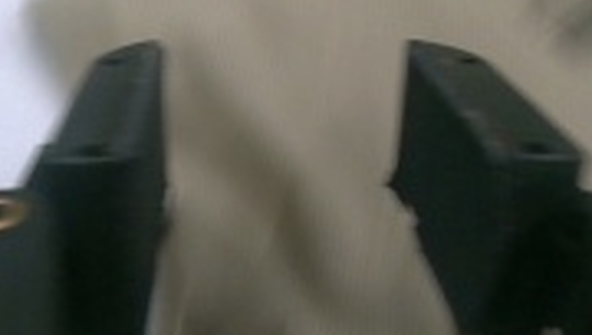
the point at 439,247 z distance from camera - 9.7 cm
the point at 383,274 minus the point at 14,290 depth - 7.0 cm
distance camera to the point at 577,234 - 7.9 cm
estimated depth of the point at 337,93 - 16.1 cm
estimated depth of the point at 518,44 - 17.7 cm
